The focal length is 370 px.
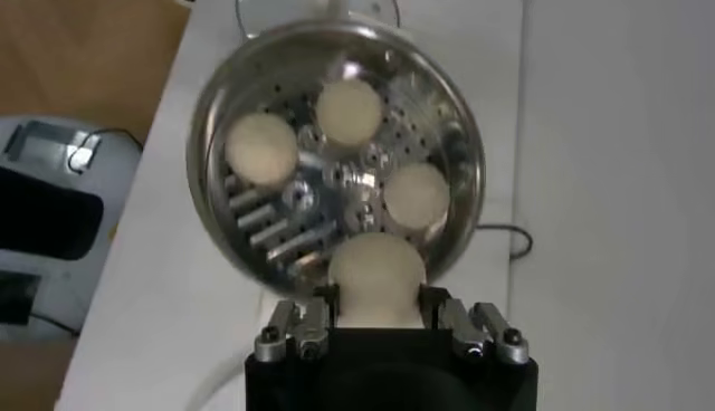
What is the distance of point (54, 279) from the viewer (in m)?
0.880

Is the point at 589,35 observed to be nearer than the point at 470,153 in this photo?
No

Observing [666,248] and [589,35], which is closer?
[666,248]

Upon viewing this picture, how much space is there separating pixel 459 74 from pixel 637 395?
0.538 meters

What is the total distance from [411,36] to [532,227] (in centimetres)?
39.7

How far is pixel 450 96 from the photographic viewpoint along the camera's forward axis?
0.398 m

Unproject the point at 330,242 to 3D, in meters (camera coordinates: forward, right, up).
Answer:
(0.409, -0.035, -0.040)

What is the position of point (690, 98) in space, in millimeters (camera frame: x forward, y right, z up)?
(386, 350, 115)

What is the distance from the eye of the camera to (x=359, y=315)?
0.220m

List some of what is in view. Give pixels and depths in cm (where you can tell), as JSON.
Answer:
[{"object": "steamer", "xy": [459, 123], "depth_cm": 39.6}, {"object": "held bun", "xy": [378, 277]}]

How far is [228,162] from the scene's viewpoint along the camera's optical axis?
380 mm

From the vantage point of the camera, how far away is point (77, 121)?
1.007 metres

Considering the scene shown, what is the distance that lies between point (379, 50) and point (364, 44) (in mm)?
18

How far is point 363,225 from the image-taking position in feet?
1.366

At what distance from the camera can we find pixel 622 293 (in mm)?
409

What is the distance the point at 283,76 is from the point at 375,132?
0.128 m

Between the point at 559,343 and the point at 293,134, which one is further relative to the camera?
the point at 559,343

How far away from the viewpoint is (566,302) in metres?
0.485
